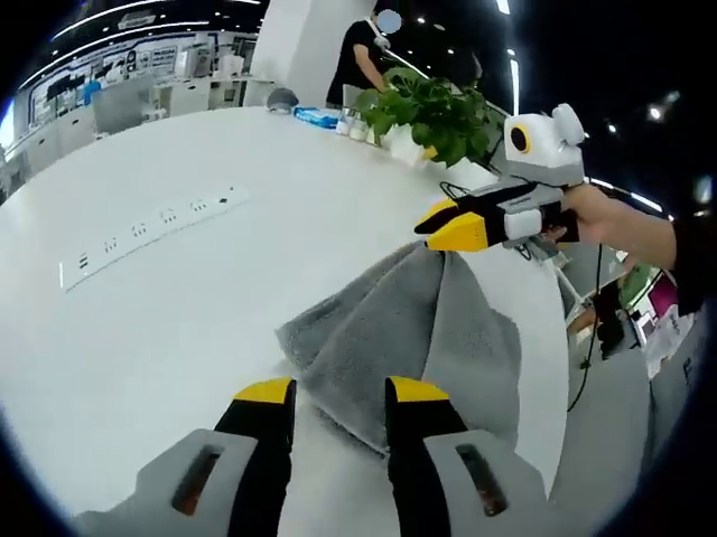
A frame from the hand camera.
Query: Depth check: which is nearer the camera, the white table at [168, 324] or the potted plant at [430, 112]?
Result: white table
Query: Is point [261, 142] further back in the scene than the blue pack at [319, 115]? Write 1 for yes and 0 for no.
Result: 0
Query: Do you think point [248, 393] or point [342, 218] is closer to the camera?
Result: point [248, 393]
